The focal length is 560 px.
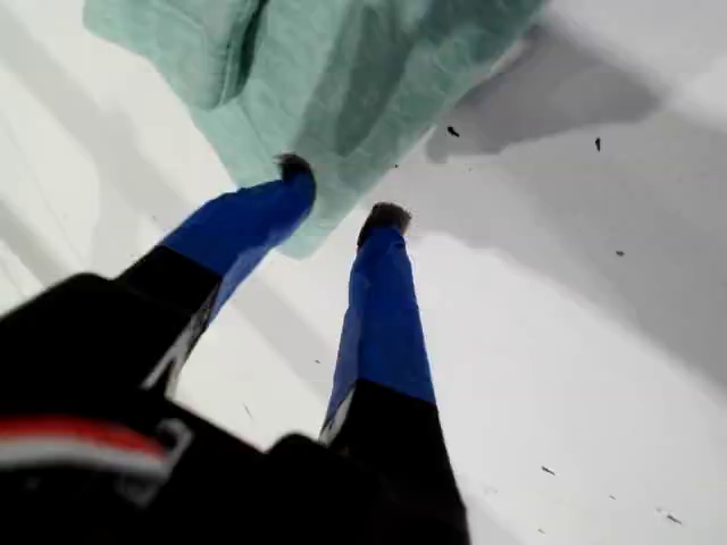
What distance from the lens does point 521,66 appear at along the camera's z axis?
14.5 centimetres

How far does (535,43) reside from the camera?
14.0 cm

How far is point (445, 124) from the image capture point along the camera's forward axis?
0.543 ft

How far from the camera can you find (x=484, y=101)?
15.6 cm
